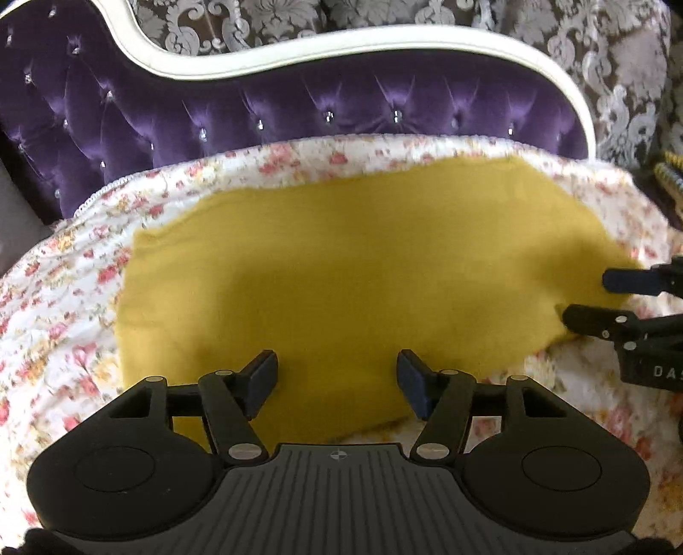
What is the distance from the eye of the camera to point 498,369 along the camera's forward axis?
151mm

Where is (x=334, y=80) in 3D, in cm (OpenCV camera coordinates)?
(-0.3, -28.5, 37.6)

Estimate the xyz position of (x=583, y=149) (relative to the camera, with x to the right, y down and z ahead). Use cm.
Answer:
(44.6, -24.8, 40.9)

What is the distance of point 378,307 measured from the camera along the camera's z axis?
18.8 centimetres

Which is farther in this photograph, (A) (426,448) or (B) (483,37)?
(B) (483,37)

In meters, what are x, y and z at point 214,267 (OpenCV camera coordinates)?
(-0.090, -0.014, 0.222)

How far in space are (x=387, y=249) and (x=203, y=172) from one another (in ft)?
0.91

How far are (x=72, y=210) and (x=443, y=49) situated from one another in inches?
26.14

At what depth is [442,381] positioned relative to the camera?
104mm

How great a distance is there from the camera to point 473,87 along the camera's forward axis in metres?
0.36

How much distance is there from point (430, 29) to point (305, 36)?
0.19m

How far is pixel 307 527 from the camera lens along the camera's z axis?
41 millimetres

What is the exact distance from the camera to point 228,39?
37.9 cm

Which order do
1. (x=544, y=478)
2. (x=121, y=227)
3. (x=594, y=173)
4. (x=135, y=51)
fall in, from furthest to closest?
(x=594, y=173) > (x=135, y=51) > (x=121, y=227) > (x=544, y=478)

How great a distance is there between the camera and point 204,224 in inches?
10.47

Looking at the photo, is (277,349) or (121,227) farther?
(121,227)

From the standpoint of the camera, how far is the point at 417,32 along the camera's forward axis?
348 mm

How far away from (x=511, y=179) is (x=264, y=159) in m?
0.30

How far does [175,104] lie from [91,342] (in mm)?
390

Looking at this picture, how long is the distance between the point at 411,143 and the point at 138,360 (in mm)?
391

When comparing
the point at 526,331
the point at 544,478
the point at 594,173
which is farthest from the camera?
the point at 594,173

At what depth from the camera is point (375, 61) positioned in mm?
364

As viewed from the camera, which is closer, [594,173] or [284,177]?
[284,177]
